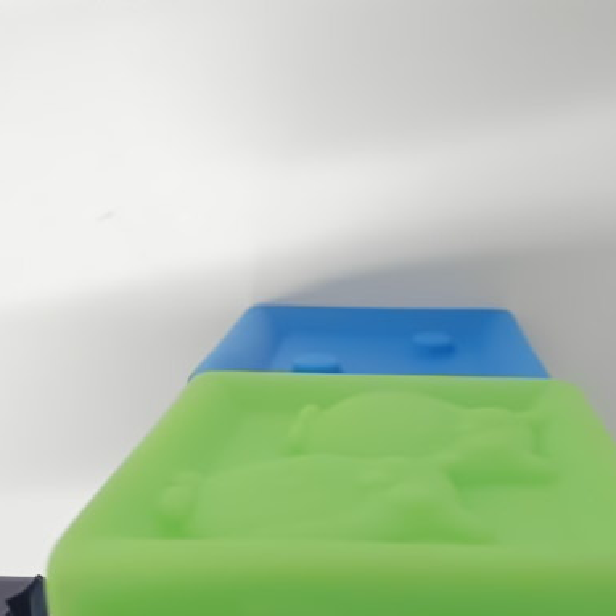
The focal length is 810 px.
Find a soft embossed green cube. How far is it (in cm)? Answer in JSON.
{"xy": [351, 571], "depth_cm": 7.4}
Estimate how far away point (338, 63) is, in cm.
15.0
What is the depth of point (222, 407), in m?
0.105
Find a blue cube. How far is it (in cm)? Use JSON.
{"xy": [287, 338], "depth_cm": 14.9}
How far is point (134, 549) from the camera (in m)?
0.075
